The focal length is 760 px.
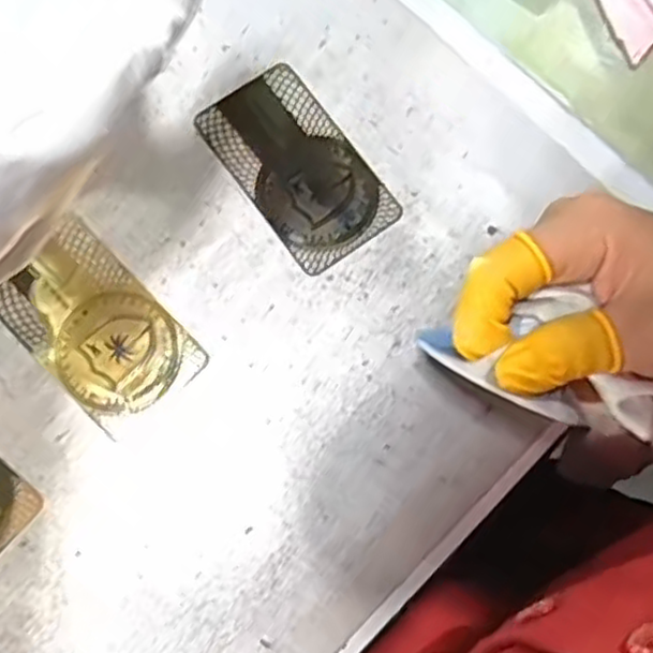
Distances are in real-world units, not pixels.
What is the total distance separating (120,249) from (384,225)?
0.353 feet

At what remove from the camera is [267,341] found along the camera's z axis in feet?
0.984

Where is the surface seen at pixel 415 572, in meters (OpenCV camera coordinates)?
(0.033, 0.090, 0.282)

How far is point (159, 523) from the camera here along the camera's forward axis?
0.924 feet

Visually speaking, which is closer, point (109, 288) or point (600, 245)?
point (600, 245)

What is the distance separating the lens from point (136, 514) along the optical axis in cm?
28.2

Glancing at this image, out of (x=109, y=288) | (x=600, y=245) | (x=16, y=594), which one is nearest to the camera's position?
(x=600, y=245)

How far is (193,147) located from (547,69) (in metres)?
0.159

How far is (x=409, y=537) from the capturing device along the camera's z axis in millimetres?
284

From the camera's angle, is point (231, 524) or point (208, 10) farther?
point (208, 10)

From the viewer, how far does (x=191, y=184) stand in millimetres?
315

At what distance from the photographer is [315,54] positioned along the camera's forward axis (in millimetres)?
331

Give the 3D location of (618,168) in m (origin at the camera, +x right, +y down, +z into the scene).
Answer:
(0.123, -0.067, 0.327)

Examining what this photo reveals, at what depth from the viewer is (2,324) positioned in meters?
0.295

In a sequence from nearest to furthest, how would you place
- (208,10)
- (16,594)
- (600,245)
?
(600,245) → (16,594) → (208,10)

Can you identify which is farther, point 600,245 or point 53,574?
point 53,574

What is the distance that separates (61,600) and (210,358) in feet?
0.338

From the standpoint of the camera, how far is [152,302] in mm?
300

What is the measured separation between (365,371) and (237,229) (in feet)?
0.254

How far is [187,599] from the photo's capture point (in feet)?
0.906

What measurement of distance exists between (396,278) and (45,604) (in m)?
0.180

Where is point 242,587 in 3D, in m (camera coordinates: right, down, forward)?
(-0.030, 0.095, 0.278)
